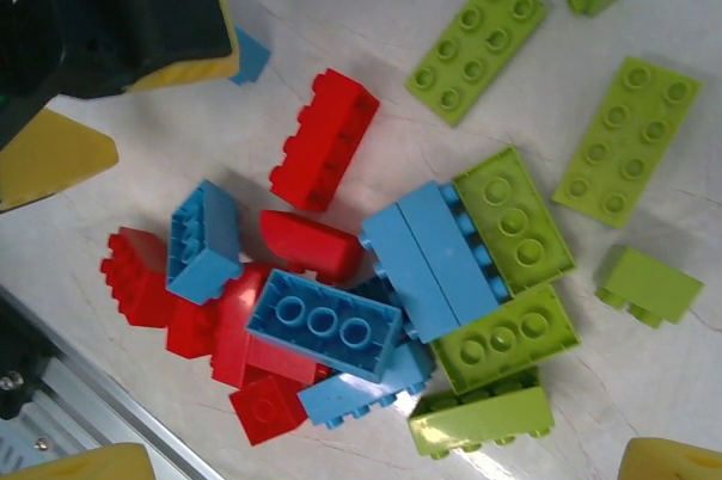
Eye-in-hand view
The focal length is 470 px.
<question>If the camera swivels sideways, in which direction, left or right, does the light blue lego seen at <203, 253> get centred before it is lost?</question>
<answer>left</answer>
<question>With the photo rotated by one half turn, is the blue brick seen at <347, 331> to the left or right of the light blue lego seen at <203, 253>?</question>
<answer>left</answer>
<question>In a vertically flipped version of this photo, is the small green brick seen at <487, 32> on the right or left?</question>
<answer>right</answer>
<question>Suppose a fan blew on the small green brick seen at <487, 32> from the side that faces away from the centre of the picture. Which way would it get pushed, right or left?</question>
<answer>left</answer>
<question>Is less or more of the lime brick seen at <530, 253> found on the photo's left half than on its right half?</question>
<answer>less</answer>
